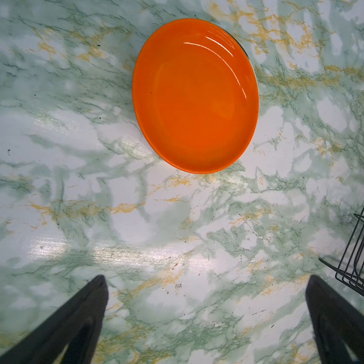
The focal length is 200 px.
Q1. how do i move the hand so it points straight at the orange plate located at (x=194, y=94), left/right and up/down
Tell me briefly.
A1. Correction is 0.9 centimeters left and 5.4 centimeters up.

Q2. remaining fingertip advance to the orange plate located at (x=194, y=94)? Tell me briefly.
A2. Approximately 19.3 centimeters.

